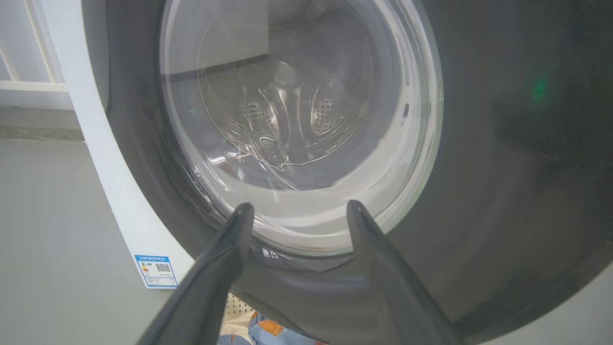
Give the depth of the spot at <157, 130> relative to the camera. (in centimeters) Approximately 31.4 cm.
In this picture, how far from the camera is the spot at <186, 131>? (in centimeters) 34.0 cm, roughly.
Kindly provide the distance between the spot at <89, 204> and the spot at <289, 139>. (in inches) It's about 29.4 in.
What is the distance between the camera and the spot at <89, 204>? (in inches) Its depth is about 28.5 in.
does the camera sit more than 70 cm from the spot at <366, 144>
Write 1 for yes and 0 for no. 0
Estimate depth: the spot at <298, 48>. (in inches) Estimated at 13.3 in.
